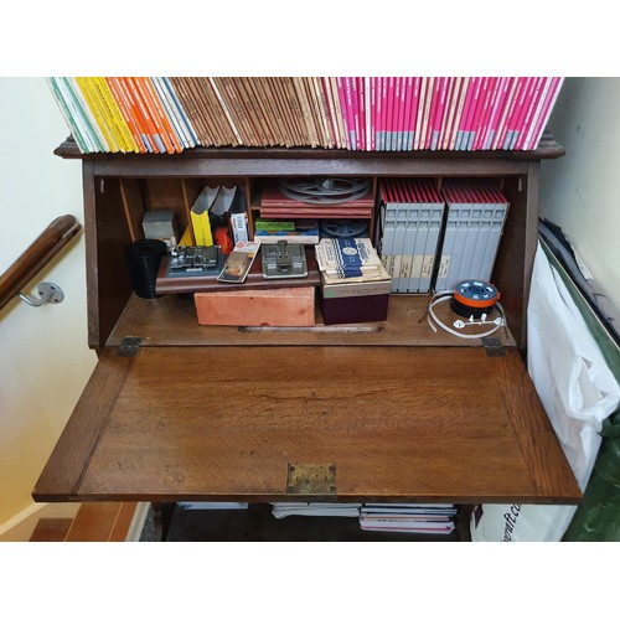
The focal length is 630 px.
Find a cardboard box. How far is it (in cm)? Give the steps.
Location: (258, 308)
Opposite edges: (196, 308), (314, 306)
Size in pixels = √((314 − 196)² + (308 − 306)²) = 118 px
Real size ≈ 19.4 cm
Depth = focal length × real size / size in pixels = 630 × 19.4 / 118 = 103.6 cm
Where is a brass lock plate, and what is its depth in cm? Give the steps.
Location: (311, 479)
Opposite edges: (287, 479), (335, 479)
Size in pixels = 335 − 287 = 48 px
Real size ≈ 6.4 cm
Depth = focal length × real size / size in pixels = 630 × 6.4 / 48 = 84.0 cm
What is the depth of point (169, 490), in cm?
83.1
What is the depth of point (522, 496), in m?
0.821
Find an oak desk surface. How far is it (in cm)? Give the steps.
Location: (309, 424)
Opposite edges: (67, 428), (551, 428)
Size in pixels = 551 − 67 = 484 px
Real size ≈ 68.9 cm
Depth = focal length × real size / size in pixels = 630 × 68.9 / 484 = 89.7 cm
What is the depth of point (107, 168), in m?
0.987
